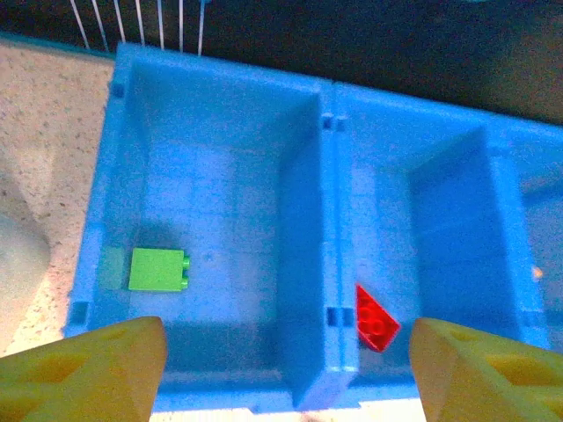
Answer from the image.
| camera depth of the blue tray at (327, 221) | 22.6 centimeters. |
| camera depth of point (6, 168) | 28.8 centimeters. |
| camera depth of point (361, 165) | 36.8 centimeters. |
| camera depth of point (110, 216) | 20.5 centimeters. |
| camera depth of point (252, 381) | 26.1 centimeters. |
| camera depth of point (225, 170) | 33.3 centimeters. |
